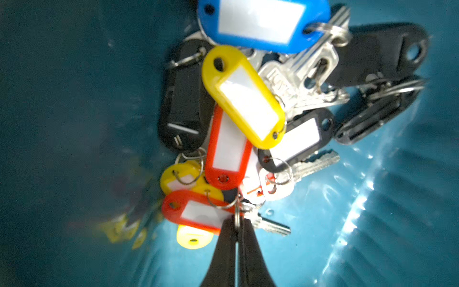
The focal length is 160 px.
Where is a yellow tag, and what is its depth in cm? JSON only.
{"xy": [193, 238], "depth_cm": 9.9}
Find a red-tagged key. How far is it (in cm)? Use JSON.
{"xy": [230, 146], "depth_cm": 8.0}
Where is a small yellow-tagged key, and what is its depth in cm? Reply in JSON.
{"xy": [235, 85], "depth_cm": 6.5}
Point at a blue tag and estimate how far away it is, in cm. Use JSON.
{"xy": [265, 25], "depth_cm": 6.0}
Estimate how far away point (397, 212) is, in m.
0.099
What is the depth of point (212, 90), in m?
0.065
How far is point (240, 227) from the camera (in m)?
0.083
